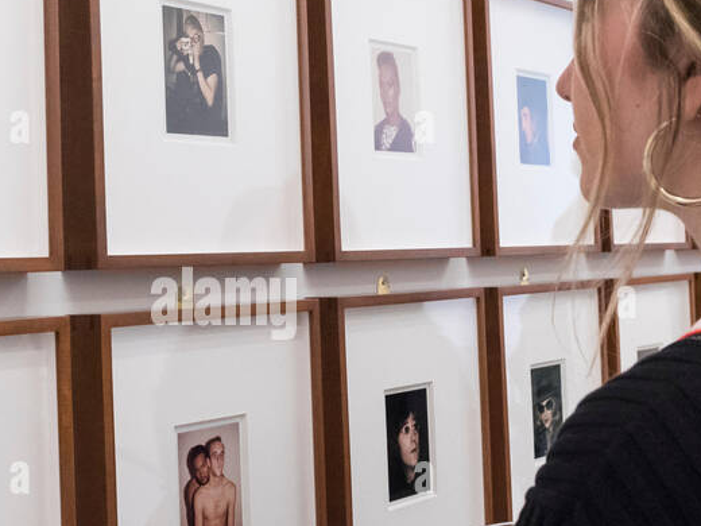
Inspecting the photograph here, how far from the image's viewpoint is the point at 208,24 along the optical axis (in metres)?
1.01

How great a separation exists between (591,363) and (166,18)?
2.25ft

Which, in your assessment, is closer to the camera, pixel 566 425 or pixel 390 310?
pixel 566 425

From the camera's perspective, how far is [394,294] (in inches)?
48.4

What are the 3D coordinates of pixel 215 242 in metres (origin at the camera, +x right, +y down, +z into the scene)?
(-0.11, -0.02, 1.00)

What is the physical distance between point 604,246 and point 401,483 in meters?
0.51

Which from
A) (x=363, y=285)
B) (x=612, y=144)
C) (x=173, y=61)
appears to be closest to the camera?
(x=612, y=144)

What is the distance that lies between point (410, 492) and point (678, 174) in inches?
22.7

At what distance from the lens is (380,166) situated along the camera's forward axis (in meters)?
1.22

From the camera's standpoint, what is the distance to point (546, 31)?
1.52m

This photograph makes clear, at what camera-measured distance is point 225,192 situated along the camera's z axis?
1017 millimetres

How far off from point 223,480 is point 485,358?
0.46 m

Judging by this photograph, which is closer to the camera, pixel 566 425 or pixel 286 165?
pixel 566 425

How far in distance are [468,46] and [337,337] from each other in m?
0.38

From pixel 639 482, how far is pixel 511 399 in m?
0.84

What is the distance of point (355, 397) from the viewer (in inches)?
45.7

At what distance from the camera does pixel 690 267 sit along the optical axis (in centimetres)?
185

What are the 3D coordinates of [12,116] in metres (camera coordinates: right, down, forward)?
(-0.22, -0.10, 0.84)

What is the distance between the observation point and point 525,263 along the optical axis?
1500 mm

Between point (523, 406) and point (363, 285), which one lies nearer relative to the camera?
point (363, 285)

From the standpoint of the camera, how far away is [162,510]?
946 mm

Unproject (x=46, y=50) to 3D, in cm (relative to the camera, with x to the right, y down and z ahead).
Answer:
(-20, -14, 86)

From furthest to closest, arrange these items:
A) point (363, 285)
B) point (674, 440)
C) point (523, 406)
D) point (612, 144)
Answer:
point (523, 406) > point (363, 285) > point (612, 144) > point (674, 440)
